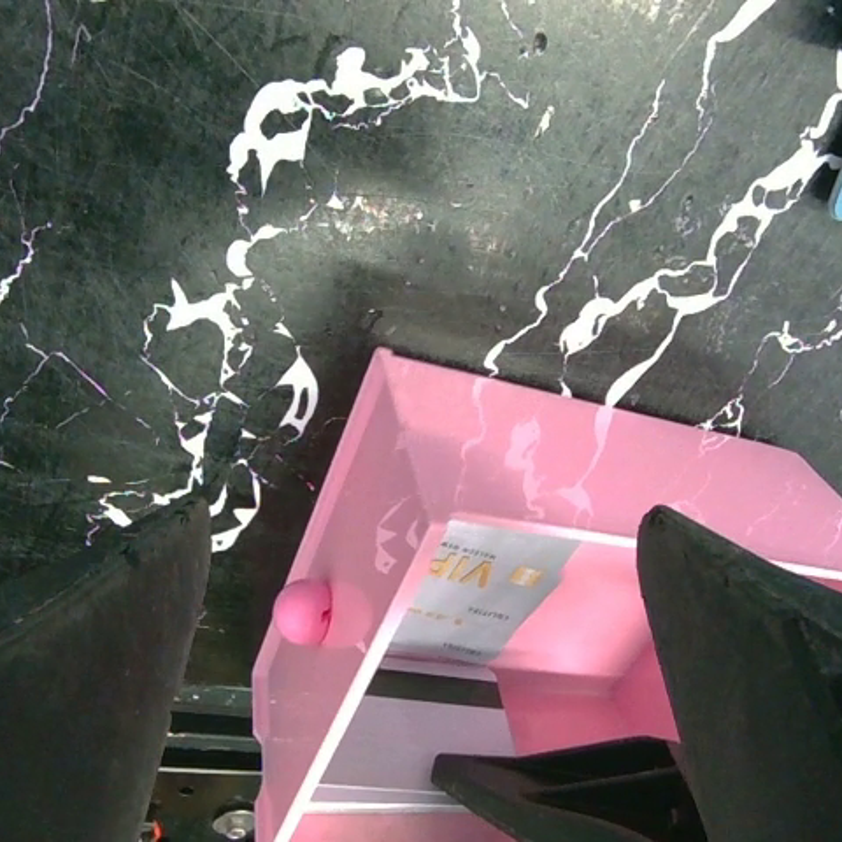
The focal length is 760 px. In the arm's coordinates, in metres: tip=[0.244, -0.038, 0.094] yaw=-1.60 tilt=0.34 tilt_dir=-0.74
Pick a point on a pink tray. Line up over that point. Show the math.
Pink tray: at (479, 456)
Going straight down, the gripper lands at: (358, 328)
Offset right in the image ~ 0.022 m
Offset up in the image ~ -0.016 m
Image right, in the arm's axes = (cos(yaw), sin(yaw)) = (cos(-1.60), sin(-1.60)) = (-0.029, -1.000)
Image up, in the arm's axes = (-sin(yaw), cos(yaw)) = (1.000, -0.029)
Move = offset right * image right + offset up * image up = 0.022 * (-0.029, -1.000) + (-0.016) * (1.000, -0.029) = (-0.017, -0.022) m
Target = tip + move = (0.244, -0.038) + (-0.017, -0.022) = (0.227, -0.060) m
Length of the move = sqrt((-0.017)**2 + (-0.022)**2) = 0.028 m
Lined up before the move (within 0.02 m)? 0.028 >= 0.02, so no
